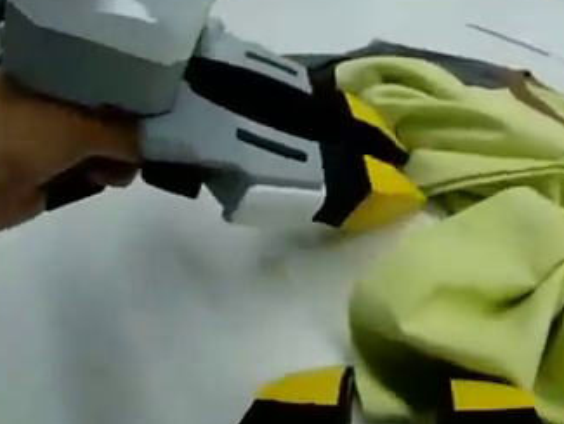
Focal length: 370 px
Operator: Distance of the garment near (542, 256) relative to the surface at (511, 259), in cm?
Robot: 1.3 cm.
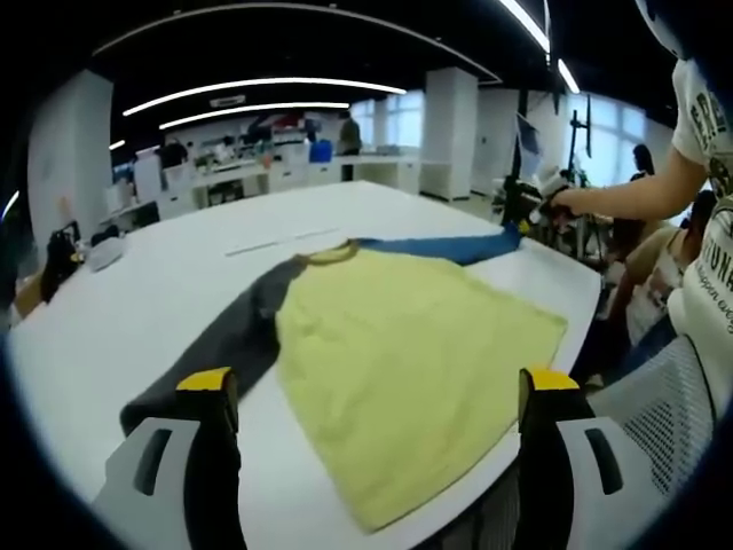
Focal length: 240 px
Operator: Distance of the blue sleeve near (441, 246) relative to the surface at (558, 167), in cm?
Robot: 33.0 cm.
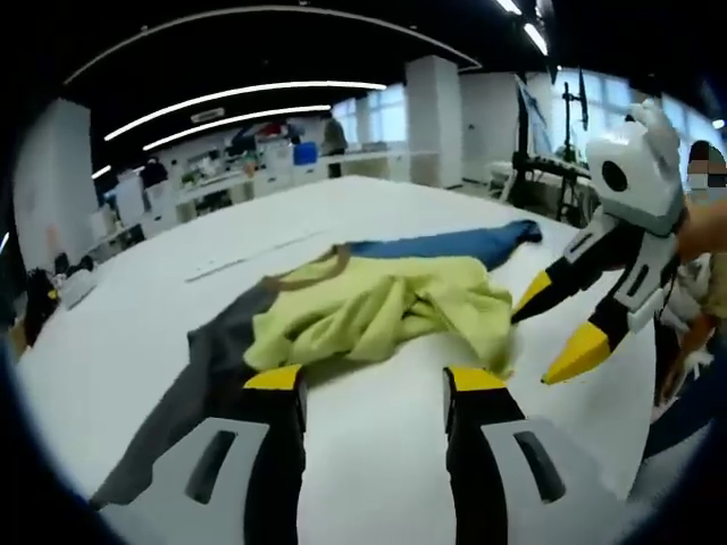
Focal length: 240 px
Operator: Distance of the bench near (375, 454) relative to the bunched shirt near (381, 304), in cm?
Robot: 13.2 cm.
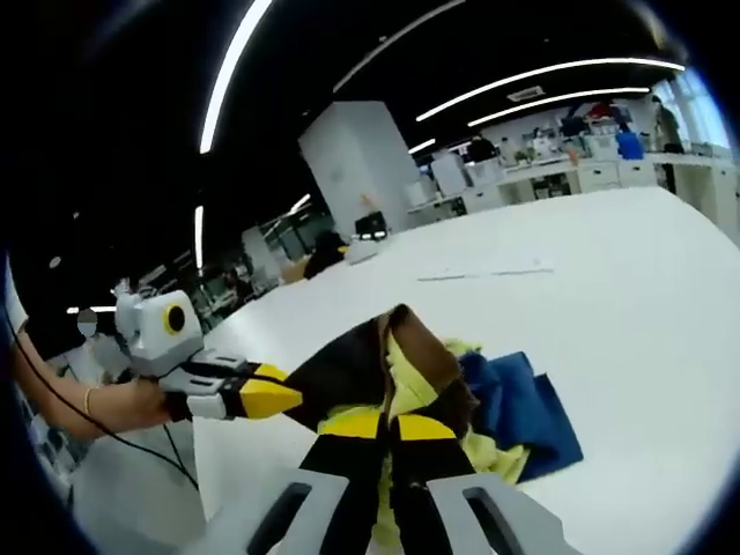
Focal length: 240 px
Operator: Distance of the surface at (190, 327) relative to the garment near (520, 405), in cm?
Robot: 30.4 cm.
